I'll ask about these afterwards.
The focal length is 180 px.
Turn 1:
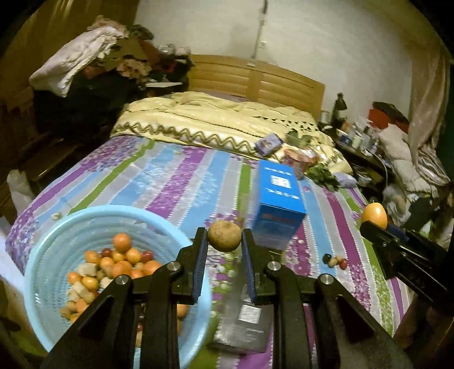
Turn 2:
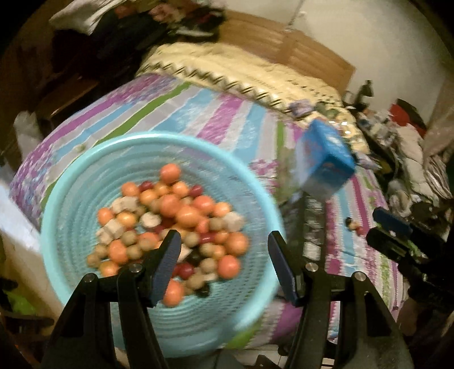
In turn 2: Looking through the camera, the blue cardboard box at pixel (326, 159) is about 27.6 centimetres away.
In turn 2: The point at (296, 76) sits 110.9 centimetres from the camera.
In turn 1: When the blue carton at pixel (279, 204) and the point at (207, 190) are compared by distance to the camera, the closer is the blue carton at pixel (279, 204).
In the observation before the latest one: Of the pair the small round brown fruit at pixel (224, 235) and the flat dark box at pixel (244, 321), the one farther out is the flat dark box.
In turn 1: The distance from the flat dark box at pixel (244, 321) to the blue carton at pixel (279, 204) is 18.7 centimetres.
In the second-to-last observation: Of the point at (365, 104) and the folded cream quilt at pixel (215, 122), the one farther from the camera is the point at (365, 104).
